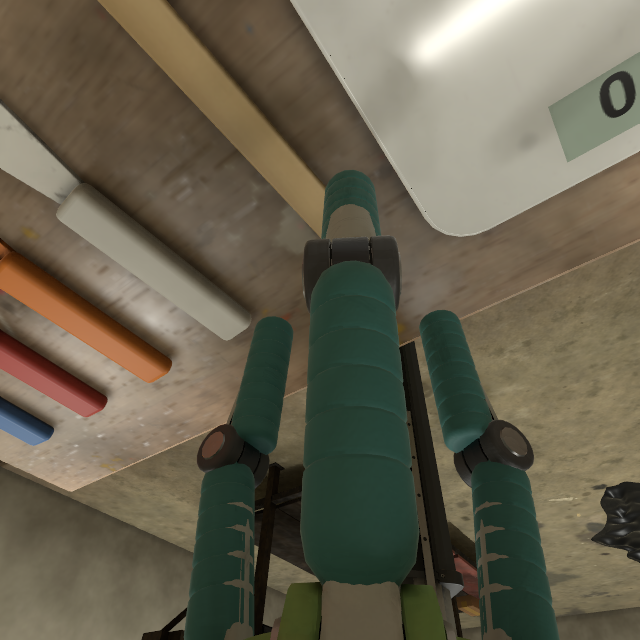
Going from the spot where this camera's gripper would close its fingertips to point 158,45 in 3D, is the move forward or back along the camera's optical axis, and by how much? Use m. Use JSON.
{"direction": "forward", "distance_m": 0.022}

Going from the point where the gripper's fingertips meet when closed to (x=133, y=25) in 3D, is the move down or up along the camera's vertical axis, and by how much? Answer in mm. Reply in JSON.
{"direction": "up", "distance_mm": 100}

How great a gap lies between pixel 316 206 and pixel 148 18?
0.298 ft

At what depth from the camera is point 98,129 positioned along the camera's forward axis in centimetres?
17.8

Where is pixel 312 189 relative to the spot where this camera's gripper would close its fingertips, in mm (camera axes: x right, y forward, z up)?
(-14, 56, 54)

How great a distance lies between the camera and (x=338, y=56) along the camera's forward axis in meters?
0.14

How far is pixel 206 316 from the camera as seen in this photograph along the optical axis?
23.0 centimetres

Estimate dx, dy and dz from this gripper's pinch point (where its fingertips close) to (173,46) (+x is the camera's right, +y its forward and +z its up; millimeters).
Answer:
(-63, 22, 95)

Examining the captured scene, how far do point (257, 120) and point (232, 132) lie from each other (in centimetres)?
1.2

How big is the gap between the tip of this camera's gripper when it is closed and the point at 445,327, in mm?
31

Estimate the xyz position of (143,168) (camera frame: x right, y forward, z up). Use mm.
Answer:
(-78, 189, 67)

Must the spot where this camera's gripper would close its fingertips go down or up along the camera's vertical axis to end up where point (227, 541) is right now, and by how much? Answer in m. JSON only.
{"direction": "down", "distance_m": 0.052}

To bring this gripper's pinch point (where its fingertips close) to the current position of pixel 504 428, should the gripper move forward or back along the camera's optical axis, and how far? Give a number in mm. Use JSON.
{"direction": "back", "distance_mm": 22}

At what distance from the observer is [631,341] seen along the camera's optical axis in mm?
1440

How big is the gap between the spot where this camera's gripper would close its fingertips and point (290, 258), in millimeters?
93

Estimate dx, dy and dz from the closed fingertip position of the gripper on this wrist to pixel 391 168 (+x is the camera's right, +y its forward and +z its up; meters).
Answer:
(0.020, 0.052, 0.062)

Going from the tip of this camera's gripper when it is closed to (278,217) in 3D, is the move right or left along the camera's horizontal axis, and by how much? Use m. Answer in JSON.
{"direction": "left", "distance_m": 0.030}

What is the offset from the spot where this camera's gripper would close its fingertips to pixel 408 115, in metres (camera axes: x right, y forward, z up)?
(0.021, 0.021, 0.070)

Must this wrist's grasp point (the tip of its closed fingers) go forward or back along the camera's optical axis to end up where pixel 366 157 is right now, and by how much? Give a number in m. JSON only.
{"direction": "forward", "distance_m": 0.049}
